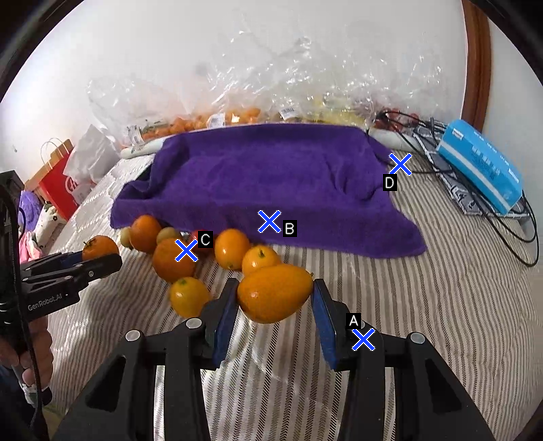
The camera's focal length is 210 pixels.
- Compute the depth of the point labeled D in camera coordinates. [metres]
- 0.273 m
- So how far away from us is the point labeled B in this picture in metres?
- 0.185 m
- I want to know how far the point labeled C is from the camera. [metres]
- 0.172 m
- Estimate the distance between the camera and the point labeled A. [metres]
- 0.064 m
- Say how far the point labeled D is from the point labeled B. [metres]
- 0.239 m
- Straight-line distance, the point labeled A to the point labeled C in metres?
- 0.156 m
